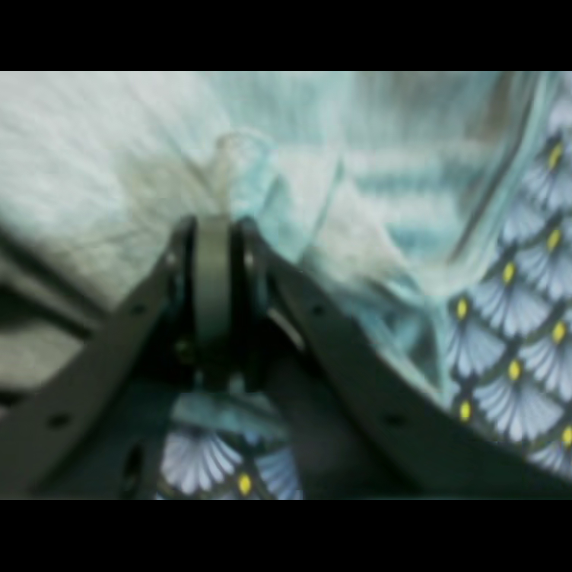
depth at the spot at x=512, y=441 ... 0.166 metres.
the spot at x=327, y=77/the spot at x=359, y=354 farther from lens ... The spot at x=327, y=77.
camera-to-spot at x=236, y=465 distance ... 0.144 metres.
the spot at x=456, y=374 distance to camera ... 0.169 metres.
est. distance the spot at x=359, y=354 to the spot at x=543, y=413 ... 0.134 metres.
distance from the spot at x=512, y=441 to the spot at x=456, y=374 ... 0.031 metres.
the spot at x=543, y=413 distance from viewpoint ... 0.171 metres.
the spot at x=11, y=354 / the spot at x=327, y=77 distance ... 0.146 metres.
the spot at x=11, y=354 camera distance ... 0.132 metres.
